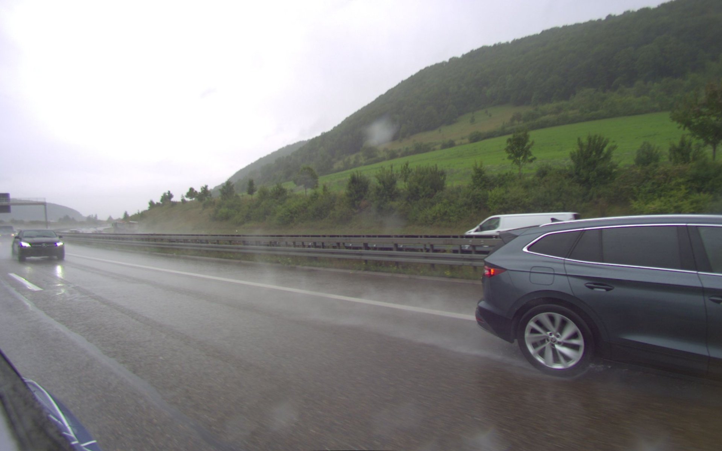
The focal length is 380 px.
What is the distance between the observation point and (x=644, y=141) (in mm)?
29818

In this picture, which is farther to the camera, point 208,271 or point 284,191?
point 284,191

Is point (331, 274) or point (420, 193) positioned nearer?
point (331, 274)

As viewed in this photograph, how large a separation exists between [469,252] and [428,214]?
1354 inches

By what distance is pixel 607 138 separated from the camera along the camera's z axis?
30605 mm

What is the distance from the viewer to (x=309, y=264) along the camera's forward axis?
1476cm

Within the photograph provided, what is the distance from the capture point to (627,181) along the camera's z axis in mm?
29035

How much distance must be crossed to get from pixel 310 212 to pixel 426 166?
16.9 meters

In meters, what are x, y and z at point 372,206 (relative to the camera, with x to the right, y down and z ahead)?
(2.11, -2.02, 45.21)

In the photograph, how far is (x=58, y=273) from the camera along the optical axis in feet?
46.2

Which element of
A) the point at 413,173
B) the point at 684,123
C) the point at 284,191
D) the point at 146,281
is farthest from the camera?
the point at 284,191

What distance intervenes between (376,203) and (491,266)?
129 feet

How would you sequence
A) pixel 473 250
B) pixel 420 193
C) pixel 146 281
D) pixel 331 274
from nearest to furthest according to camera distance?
pixel 473 250 → pixel 146 281 → pixel 331 274 → pixel 420 193

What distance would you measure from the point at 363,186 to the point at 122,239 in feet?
89.1

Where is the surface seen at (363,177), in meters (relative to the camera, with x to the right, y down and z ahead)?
(1.01, -5.84, 48.52)

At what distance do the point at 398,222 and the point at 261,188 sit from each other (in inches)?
1295

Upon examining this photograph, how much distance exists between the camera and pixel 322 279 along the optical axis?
1430 centimetres

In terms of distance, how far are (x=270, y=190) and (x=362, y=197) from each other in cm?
2288

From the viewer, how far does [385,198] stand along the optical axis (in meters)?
43.2

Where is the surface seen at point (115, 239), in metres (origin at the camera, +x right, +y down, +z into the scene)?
(-23.27, 1.48, 36.40)

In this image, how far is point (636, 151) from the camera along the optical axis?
30.2 m

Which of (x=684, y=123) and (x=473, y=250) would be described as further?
(x=684, y=123)

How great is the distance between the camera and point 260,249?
1681cm
